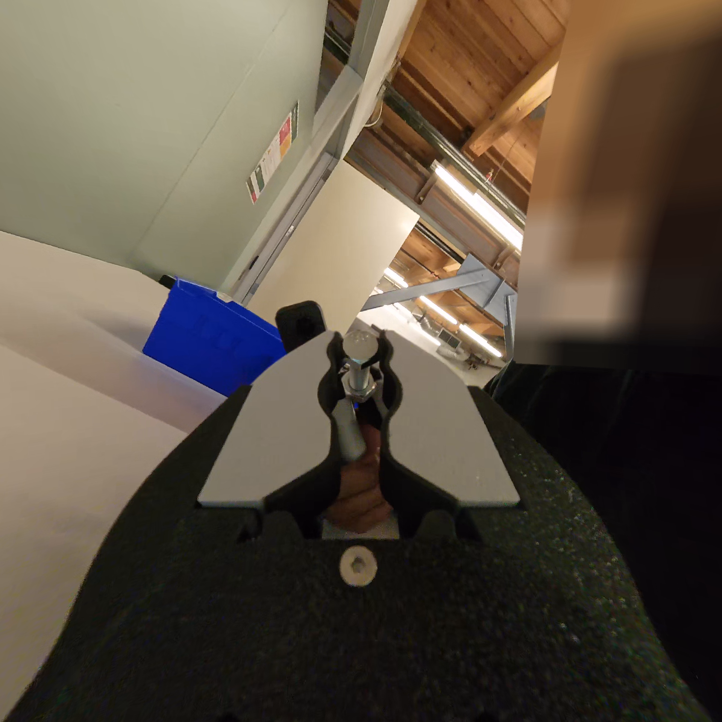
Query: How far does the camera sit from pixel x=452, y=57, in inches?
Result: approximately 101 inches
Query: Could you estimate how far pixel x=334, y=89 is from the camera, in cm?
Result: approximately 191 centimetres
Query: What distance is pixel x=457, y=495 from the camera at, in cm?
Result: approximately 6 centimetres
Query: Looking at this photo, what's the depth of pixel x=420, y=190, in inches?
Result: approximately 138 inches
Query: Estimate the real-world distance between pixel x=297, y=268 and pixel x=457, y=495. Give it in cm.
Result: approximately 302 centimetres
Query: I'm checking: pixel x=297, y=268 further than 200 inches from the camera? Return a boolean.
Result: false
